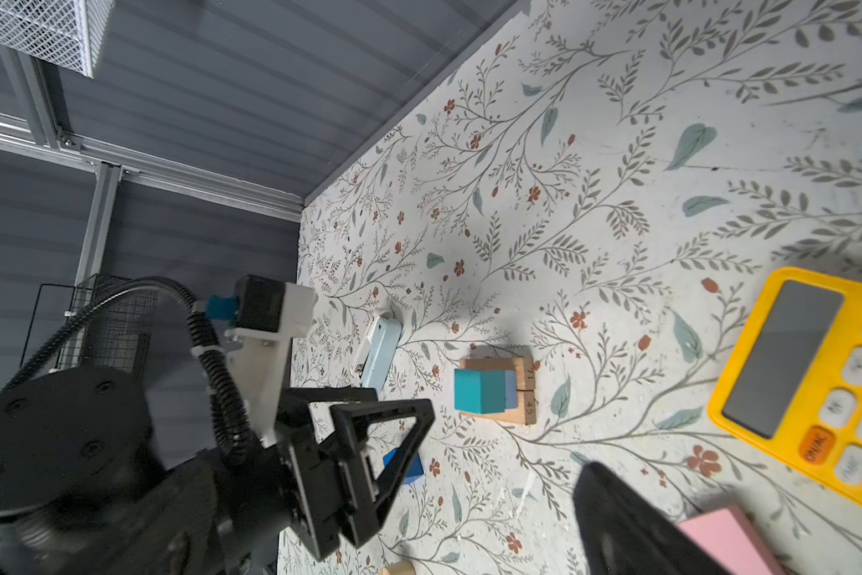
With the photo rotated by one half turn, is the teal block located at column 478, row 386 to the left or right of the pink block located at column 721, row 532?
right
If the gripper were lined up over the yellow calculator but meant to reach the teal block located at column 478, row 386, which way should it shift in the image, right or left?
left
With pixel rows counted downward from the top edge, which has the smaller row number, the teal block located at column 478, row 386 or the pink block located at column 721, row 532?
the teal block
